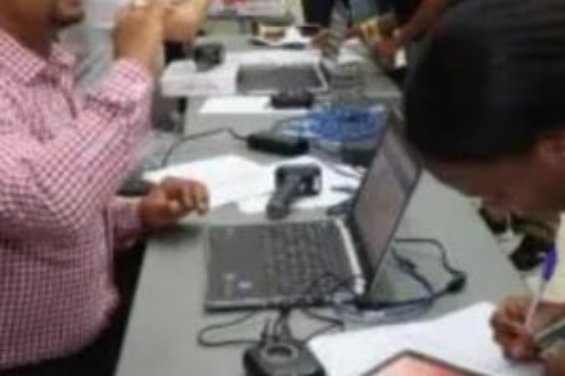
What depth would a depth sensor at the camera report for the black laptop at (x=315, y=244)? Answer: 6.1 ft
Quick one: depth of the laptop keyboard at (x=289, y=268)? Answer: 5.9 ft
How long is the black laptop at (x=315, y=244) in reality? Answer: 1.1 ft
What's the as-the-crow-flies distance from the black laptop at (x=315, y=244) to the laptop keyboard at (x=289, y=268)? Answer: 0.3 ft
